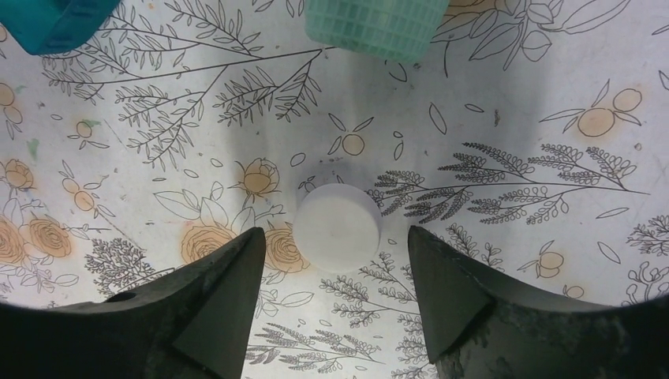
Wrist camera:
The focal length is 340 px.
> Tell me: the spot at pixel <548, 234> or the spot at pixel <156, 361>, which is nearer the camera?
The closer one is the spot at pixel <156, 361>.
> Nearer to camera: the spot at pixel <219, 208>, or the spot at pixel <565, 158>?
The spot at pixel <565, 158>.
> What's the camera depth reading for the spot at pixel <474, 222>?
I'd say 14.6cm.
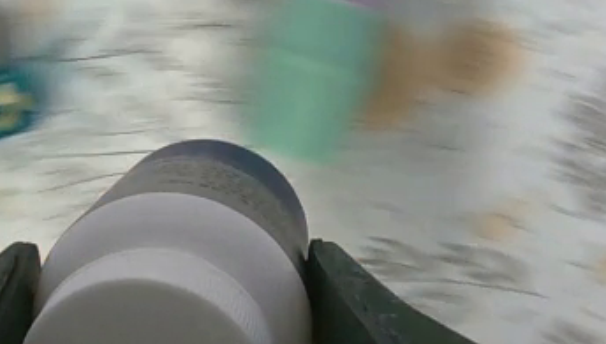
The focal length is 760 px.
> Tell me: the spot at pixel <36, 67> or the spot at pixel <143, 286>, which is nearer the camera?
The closer one is the spot at pixel <143, 286>.
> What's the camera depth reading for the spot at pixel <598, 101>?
I'd say 31.7cm.
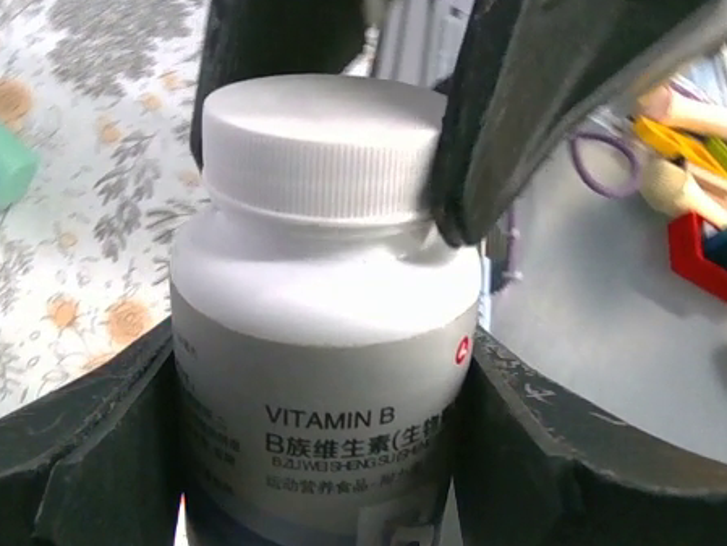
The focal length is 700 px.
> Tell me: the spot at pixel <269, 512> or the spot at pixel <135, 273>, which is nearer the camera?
The closer one is the spot at pixel <269, 512>.
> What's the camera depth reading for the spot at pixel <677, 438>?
I'd say 60.6cm.
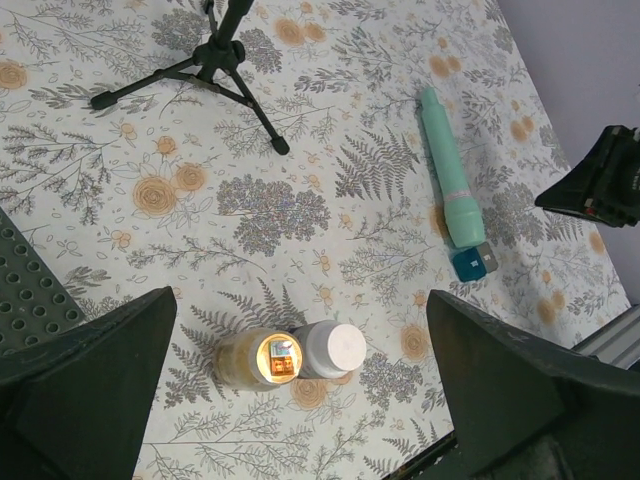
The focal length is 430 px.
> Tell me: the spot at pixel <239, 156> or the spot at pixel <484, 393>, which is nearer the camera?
The closer one is the spot at pixel <484, 393>.
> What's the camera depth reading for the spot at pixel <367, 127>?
I'd say 56.5cm.
